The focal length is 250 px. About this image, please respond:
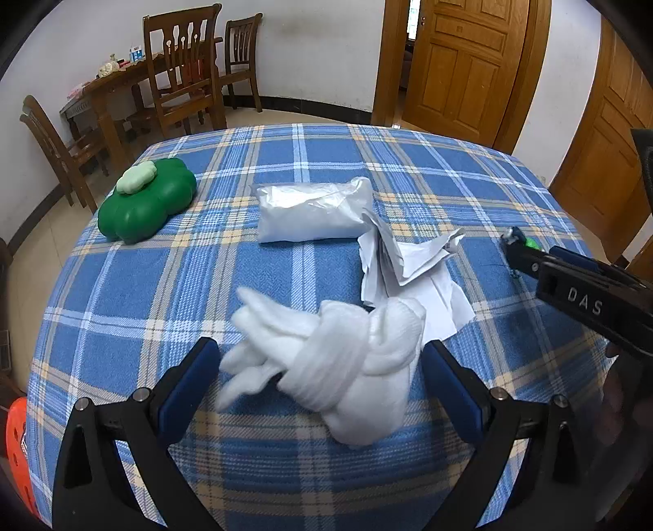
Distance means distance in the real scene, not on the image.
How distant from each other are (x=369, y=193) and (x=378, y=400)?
11.1cm

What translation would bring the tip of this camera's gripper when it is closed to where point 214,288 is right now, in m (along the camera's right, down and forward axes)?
(-0.061, -0.025, 0.001)

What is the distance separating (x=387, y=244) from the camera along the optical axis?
116 mm

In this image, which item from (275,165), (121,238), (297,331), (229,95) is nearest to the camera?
(297,331)

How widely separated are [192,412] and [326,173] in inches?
7.55

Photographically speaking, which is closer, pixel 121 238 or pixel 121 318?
pixel 121 318

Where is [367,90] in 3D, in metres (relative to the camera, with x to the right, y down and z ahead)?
(0.294, -1.215, 1.360)

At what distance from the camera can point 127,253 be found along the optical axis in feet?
0.473

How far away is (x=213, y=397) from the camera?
97 mm

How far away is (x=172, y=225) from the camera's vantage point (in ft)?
0.526

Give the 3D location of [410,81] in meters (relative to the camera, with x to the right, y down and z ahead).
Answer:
(0.670, -1.447, 1.444)

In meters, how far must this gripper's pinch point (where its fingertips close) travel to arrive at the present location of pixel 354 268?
0.042

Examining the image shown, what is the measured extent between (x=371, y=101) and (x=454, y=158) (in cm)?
156.5

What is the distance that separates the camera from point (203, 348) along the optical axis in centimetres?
9.2

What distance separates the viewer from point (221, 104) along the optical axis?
1154 millimetres

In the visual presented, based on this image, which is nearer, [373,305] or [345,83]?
[373,305]

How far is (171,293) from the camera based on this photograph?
0.128m

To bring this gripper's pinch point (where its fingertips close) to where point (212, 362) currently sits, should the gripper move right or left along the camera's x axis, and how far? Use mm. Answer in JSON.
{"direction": "left", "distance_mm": 48}

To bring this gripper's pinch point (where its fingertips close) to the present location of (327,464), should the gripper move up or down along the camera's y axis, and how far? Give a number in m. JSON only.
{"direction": "down", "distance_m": 0.046}

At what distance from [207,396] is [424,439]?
0.101m

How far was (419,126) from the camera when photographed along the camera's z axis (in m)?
1.652

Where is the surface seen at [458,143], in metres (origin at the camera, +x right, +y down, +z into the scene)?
(0.183, -0.172, 0.274)

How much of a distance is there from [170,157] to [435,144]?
1.040 feet

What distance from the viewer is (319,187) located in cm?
13.8

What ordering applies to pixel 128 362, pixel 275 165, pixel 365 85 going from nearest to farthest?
1. pixel 128 362
2. pixel 275 165
3. pixel 365 85

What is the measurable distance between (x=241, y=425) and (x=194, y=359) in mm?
36

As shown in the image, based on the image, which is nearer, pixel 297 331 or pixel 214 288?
pixel 297 331
